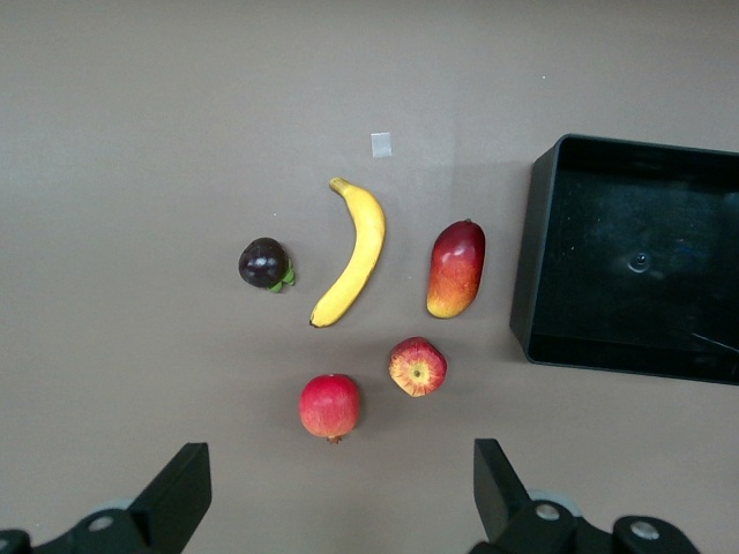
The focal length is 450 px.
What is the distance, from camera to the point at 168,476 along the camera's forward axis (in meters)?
0.126

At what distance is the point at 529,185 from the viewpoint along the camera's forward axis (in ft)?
1.836

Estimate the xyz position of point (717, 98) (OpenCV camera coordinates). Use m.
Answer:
(0.416, -0.222, 0.537)

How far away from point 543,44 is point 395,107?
19.3cm

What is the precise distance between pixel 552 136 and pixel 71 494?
824 mm

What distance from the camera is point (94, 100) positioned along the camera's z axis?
57.6 cm

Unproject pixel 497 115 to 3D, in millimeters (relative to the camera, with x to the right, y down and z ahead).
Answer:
(153, -206, 552)

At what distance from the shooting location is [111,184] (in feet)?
1.924

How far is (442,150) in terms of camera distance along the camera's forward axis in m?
0.560

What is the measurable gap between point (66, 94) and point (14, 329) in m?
0.328

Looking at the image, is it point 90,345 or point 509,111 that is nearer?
point 509,111

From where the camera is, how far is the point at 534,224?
0.502 metres

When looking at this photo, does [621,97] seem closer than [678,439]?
Yes

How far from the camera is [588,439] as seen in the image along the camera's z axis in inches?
23.22

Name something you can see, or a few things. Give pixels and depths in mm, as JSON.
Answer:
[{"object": "box", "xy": [629, 267], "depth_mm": 562}, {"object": "apple", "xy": [416, 367], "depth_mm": 532}, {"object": "banana", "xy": [367, 245], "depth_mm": 543}]

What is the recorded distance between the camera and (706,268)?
0.558 m

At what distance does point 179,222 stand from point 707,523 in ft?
2.648

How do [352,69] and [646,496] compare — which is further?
[646,496]
